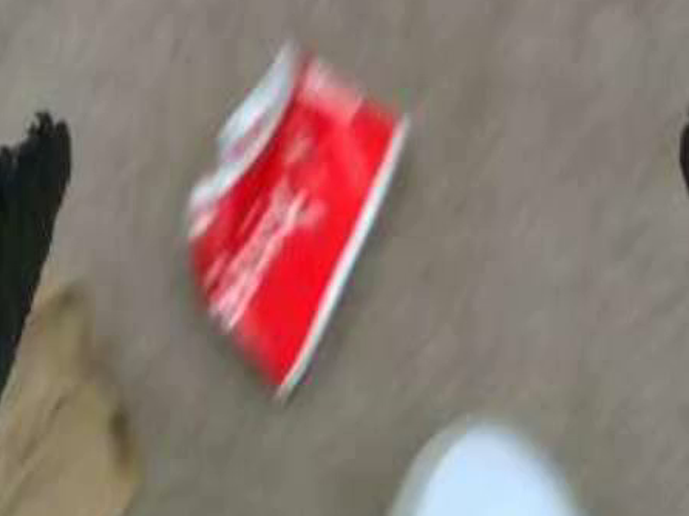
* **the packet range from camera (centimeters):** 42
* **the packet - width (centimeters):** 10
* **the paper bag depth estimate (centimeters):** 33
